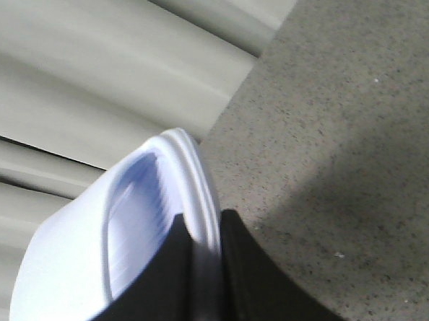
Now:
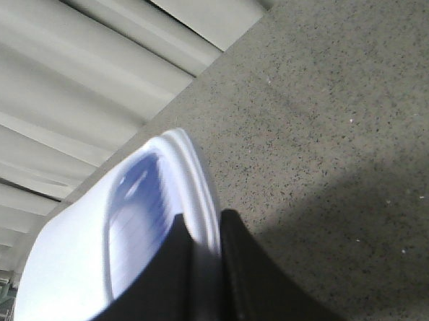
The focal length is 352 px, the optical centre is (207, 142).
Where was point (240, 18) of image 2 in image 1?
hidden
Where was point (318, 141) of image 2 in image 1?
hidden
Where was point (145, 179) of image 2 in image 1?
moved
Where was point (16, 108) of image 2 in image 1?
out of view
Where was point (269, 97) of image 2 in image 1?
hidden
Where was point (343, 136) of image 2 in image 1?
hidden
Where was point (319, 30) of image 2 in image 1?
[241, 166]
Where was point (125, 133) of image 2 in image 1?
hidden
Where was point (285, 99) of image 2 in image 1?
hidden
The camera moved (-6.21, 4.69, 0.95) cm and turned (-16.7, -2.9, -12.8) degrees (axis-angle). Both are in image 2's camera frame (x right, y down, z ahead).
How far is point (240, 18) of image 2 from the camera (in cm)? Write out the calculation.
Match in image 1: hidden, so can't triangulate
Estimated depth ≈ 54.7 cm
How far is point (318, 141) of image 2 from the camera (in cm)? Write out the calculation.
Match in image 1: hidden, so can't triangulate
Estimated depth ≈ 35.3 cm
